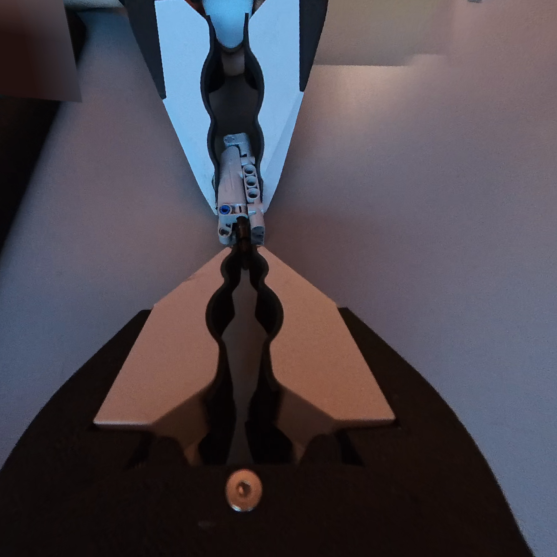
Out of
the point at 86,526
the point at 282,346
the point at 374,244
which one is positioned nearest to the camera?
the point at 86,526

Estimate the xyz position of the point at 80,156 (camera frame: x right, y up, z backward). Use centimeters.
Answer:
(-13.1, 8.1, -19.1)

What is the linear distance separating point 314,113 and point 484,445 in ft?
0.70

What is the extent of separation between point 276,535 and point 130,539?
2.1 centimetres

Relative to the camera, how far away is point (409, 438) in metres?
0.06

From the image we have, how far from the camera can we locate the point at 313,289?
0.345 feet

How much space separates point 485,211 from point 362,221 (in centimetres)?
7.5

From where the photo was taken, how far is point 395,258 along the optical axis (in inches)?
7.10

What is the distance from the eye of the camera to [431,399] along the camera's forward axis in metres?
0.07

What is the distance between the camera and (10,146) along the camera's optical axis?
0.17 m

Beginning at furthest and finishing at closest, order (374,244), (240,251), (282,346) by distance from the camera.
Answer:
1. (374,244)
2. (240,251)
3. (282,346)

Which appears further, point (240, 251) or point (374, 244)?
point (374, 244)

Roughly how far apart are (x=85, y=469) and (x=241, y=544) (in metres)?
0.03

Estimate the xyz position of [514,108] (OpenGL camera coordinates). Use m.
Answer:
(0.166, 0.122, -0.237)

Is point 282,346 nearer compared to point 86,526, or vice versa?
point 86,526

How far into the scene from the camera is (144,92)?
21.8cm

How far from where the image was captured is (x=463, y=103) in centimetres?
23.5

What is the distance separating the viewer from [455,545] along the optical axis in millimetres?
47

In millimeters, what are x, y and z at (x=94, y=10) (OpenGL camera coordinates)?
(-160, 232, -250)

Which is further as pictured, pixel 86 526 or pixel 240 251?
pixel 240 251

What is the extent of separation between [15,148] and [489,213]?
0.948 ft

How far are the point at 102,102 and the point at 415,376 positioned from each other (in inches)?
10.13

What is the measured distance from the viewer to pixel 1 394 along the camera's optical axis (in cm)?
13.3
